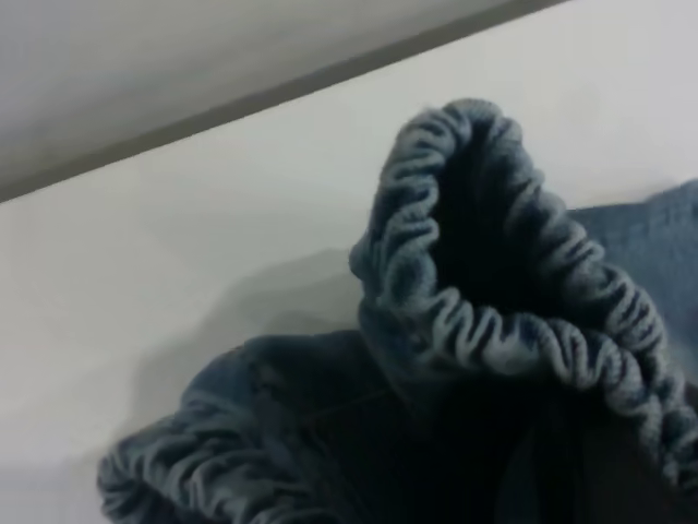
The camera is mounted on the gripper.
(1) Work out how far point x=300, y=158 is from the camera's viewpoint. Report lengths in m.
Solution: 0.303 meters
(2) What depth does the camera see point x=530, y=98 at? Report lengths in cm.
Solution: 34.9 centimeters
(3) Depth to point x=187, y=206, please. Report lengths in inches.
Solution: 11.1 inches
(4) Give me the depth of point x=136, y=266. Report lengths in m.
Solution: 0.268 meters
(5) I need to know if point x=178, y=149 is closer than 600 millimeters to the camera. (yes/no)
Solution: yes
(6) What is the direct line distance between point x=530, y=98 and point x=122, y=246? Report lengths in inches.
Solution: 8.5 inches
